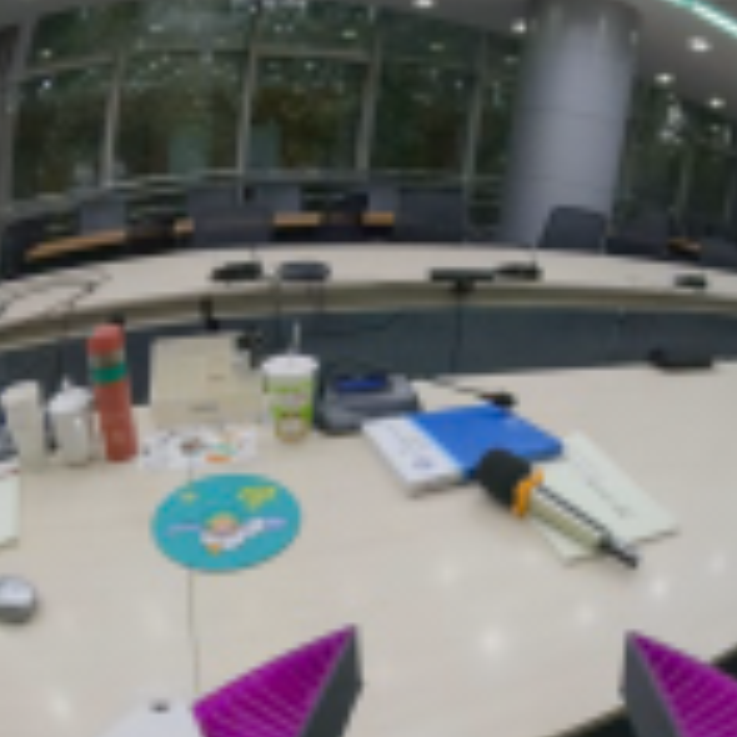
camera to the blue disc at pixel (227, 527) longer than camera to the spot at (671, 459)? no
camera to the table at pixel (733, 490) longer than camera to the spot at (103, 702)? yes
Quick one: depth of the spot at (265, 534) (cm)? roughly 70.4 centimeters
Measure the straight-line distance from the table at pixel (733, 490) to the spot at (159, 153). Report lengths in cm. roughly 538.3 centimeters
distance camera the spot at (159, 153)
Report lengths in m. roughly 4.770 meters
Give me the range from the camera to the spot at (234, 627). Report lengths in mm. roughly 548 millimeters
